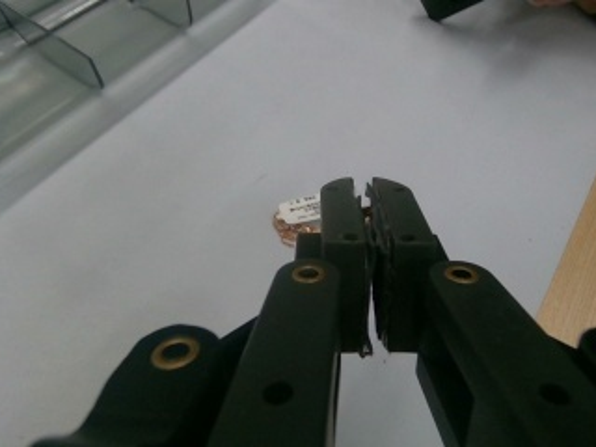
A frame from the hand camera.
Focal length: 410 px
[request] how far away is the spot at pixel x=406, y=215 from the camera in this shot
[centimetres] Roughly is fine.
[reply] 9 cm.
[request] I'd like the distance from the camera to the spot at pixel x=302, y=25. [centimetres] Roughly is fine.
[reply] 24 cm.
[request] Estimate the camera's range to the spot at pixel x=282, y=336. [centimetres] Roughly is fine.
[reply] 6 cm.
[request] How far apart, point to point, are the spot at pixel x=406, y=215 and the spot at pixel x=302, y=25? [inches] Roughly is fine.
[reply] 7 in.
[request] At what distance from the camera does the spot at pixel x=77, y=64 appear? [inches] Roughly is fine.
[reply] 8 in.
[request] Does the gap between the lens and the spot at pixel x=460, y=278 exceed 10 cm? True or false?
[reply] False.
